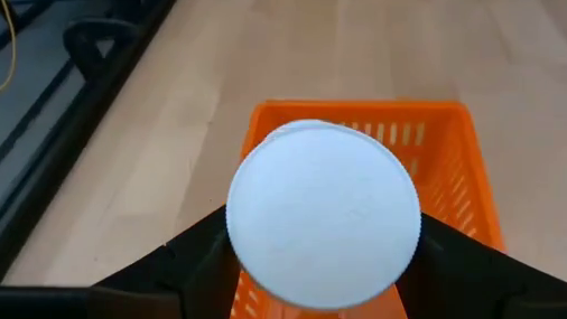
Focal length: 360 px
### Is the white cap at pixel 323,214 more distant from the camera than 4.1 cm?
yep

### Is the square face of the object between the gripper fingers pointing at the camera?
No, that face is round.

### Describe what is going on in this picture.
Two black gripper fingers hold a round white object above an orange plastic basket. The basket sits on a light wooden surface. A black bar runs along the left side, with part of a thin yellow cord near the top corner.

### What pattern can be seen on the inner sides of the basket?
The sides have rows of narrow slots cut through them.

